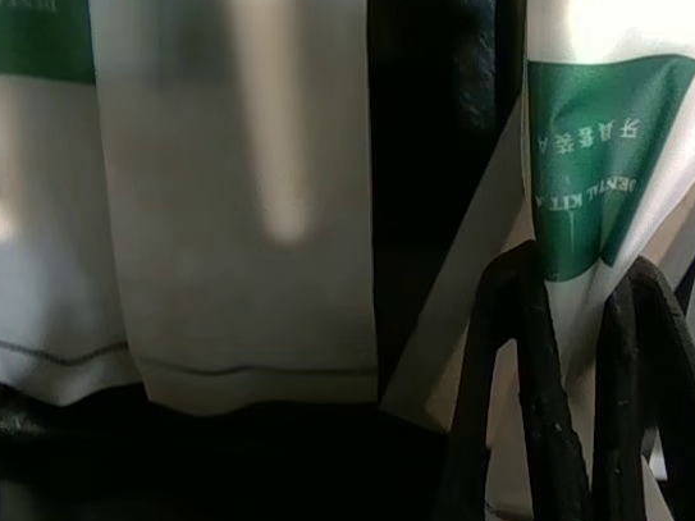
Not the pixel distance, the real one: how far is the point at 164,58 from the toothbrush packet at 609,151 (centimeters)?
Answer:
My estimate is 6.5 centimeters.
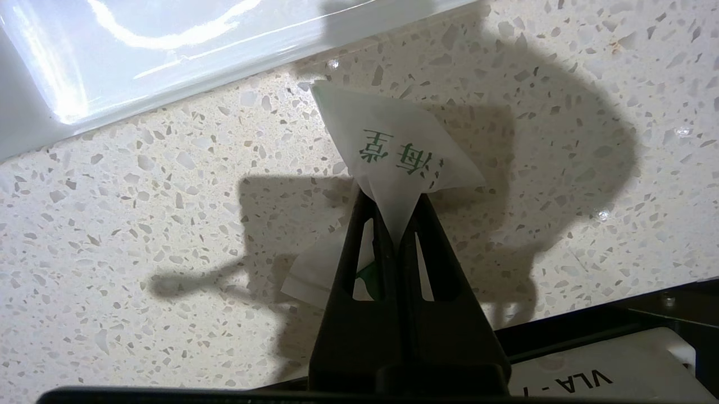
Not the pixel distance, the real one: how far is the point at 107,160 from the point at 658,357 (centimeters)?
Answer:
My estimate is 34.8 centimeters.
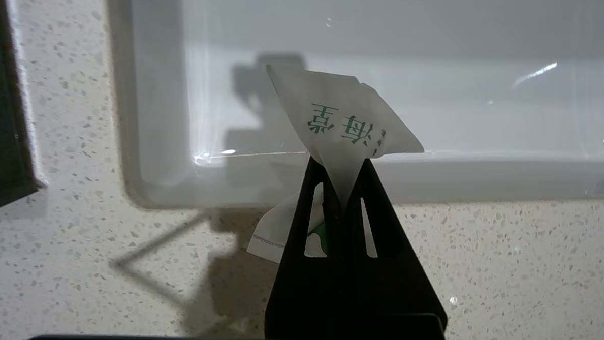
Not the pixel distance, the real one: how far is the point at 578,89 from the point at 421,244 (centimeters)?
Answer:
My estimate is 27.6 centimeters.
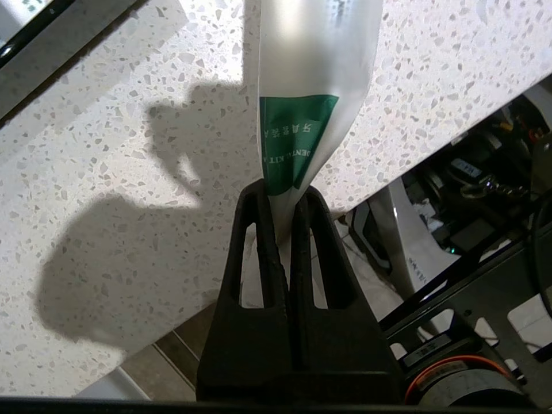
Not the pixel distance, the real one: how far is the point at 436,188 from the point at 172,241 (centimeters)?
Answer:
My estimate is 83.7 centimeters.
